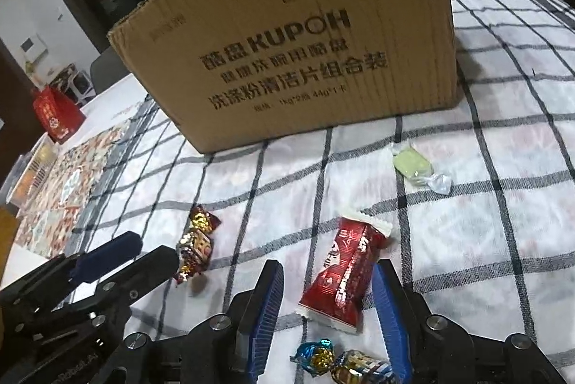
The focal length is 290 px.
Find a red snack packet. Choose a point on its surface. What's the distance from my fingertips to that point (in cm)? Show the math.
Where the fingertips would meet: at (330, 269), depth ~ 12.9 cm
Red snack packet: at (332, 299), depth ~ 13.8 cm
Forward = object depth - fingertip depth = 13.8 - 12.9 = 0.9 cm
Right of the fingertips ~ 0.1 cm
Down from the fingertips ~ 1.8 cm
Distance = sqrt(forward**2 + right**2 + down**2) = sqrt(0.9**2 + 0.1**2 + 1.8**2) = 2.0 cm
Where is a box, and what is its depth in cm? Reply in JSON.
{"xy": [324, 23], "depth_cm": 15.2}
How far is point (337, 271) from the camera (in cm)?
14.2
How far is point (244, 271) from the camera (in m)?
0.180
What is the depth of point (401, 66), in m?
0.175
